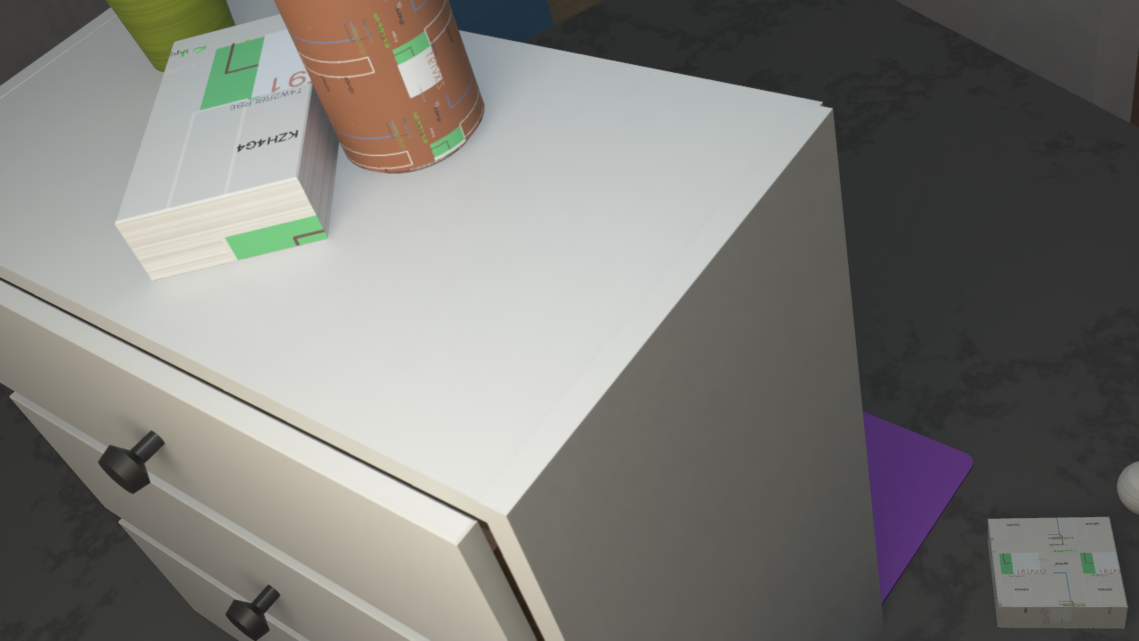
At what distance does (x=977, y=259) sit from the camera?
1.06 metres

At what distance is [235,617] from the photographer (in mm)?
675

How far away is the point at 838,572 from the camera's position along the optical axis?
71.7 cm

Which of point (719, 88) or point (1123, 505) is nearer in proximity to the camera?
point (719, 88)

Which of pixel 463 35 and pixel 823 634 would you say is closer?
pixel 463 35

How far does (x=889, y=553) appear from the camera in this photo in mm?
870

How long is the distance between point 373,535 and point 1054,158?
879mm

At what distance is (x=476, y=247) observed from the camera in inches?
20.28

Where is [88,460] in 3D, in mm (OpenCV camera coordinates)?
(-316, 92, 771)

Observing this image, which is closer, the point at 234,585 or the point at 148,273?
the point at 148,273

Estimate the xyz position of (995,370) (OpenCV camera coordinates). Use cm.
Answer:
(35.1, 4.1, 96.7)

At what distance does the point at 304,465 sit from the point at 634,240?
0.537 ft

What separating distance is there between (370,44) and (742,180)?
17.2cm

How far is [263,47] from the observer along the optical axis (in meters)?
0.61

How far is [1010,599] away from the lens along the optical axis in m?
0.79

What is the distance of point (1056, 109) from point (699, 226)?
2.723 feet

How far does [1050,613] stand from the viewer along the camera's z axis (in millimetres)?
790

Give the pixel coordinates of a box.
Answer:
(230, 155)
